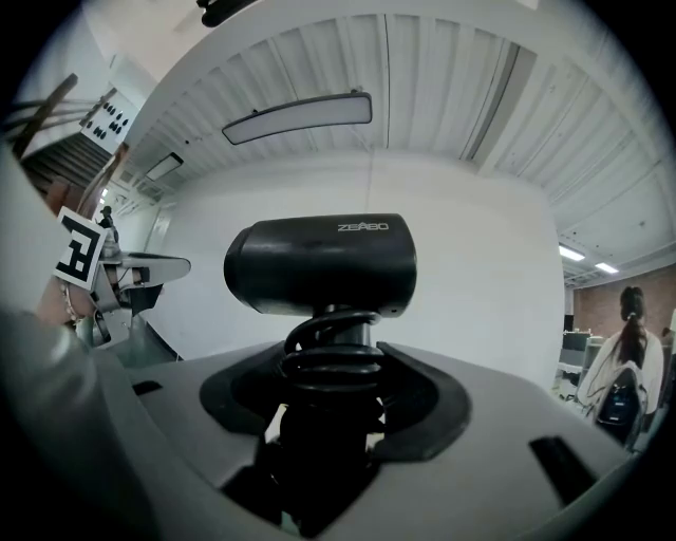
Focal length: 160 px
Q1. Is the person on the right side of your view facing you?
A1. No, the person is facing away from me.

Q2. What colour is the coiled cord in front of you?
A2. Black

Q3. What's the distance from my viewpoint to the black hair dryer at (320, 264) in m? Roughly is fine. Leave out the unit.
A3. 0.1

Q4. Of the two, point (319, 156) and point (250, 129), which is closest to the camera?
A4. point (250, 129)

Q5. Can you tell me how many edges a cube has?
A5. 12 edges

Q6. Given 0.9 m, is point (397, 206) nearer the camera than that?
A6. Nope.

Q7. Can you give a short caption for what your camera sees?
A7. A fisheye view of a dark cylindrical device marked ZEABO with a coiled cord, in a white-walled room.

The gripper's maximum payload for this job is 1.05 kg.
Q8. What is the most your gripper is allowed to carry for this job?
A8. My gripper is allowed to carry at most 1.05 kg.

